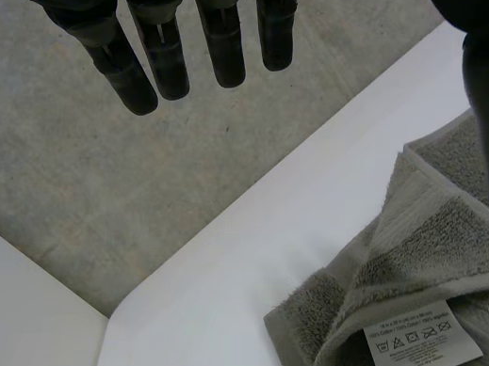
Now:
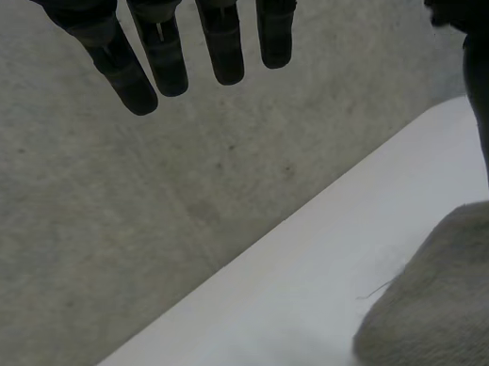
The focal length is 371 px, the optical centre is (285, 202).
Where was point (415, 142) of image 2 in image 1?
out of view
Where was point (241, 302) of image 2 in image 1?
[392, 109]
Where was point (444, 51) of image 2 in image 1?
out of view
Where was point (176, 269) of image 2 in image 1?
[313, 98]
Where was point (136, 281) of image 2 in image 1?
[279, 109]
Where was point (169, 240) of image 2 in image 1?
[305, 68]
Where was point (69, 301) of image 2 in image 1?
[226, 127]
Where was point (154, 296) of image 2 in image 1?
[296, 124]
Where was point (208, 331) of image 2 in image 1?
[364, 135]
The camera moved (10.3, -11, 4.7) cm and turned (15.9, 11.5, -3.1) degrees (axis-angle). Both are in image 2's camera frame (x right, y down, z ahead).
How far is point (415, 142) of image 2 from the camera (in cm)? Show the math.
Same point in image 1: out of view, so can't triangulate
Depth ≈ 71.8 cm
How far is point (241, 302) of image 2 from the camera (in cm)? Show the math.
Same point in image 1: (392, 109)
Lens distortion: small
With the camera's turn undone = (392, 109) rotated by (-15.9, -11.5, 3.1) degrees = (314, 219)
Parallax in y = 219 − 302 = -83 px
Pixels from centre = 219 − 202 = 17 px
Depth = (focal length × move down − pixels from centre × move ahead) / parallax = (371 × (-11) − 17 × 4.7) / (-83) = (-4081 − 79.9) / (-83) = -4160.9 / (-83) = 50.1 cm
